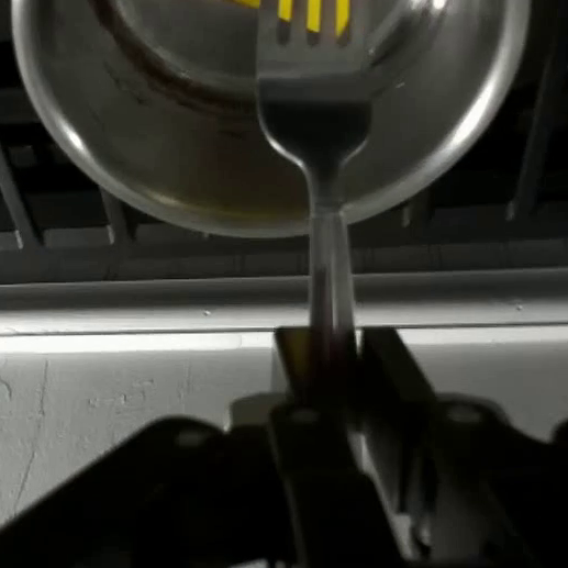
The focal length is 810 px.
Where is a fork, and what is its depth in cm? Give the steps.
Pixel: (313, 96)
Edge pixels: (267, 139), (367, 138)
Span in the image = sqrt((367 - 267)^2 + (139 - 138)^2) = 100 px
Real span: about 2.2 cm
Depth = focal length * real span / span in the image = 810 * 2.2 / 100 = 17.8 cm
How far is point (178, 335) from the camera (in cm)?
51.7
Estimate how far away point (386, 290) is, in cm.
50.5
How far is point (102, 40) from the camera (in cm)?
30.9
